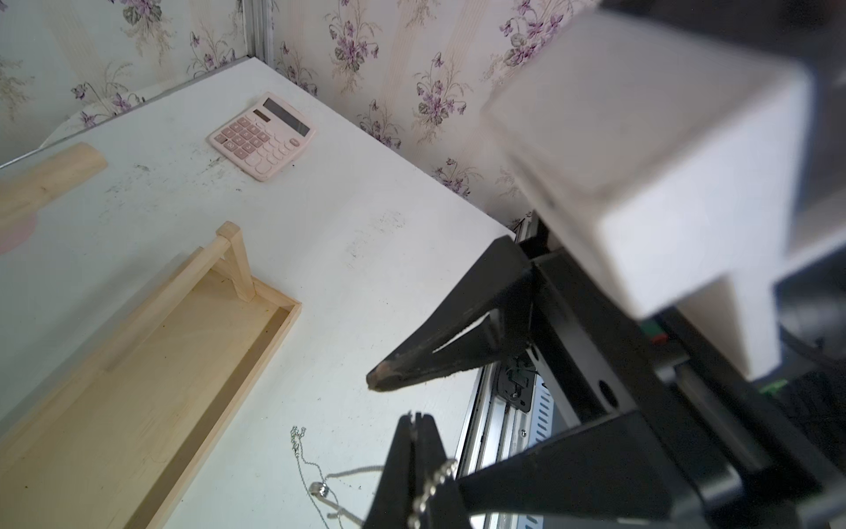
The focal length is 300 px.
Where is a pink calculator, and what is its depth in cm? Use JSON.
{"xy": [265, 138], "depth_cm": 53.3}
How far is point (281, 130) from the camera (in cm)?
54.9
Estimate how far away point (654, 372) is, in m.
0.080
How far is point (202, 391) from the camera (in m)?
0.349
